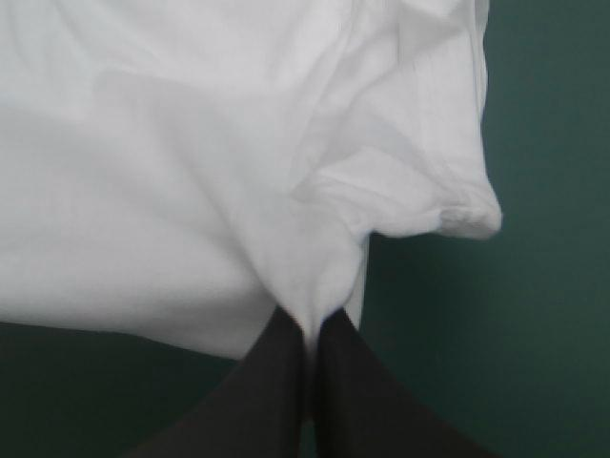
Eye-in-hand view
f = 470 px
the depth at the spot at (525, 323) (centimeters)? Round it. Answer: 22 cm
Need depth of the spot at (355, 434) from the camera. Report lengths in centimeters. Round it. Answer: 6 cm
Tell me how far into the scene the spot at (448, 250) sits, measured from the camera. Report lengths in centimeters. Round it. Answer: 23 cm
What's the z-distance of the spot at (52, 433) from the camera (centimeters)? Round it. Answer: 27 cm
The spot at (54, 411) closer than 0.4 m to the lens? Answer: yes
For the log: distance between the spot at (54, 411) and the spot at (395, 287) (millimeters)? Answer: 207 mm
